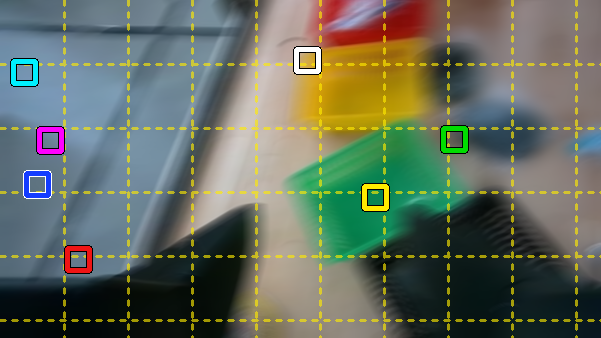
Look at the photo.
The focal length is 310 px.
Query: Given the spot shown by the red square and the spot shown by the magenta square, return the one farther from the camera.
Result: The spot shown by the magenta square.
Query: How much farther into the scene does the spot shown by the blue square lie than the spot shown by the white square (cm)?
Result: About 135 centimeters.
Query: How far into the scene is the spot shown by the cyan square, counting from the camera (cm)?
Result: About 224 centimeters.
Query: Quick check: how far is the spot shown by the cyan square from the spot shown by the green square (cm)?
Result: About 301 centimeters.
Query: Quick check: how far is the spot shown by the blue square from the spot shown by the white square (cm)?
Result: About 208 centimeters.
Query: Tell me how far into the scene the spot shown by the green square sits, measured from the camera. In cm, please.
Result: About 38 centimeters.
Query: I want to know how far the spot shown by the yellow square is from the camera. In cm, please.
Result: About 38 centimeters.
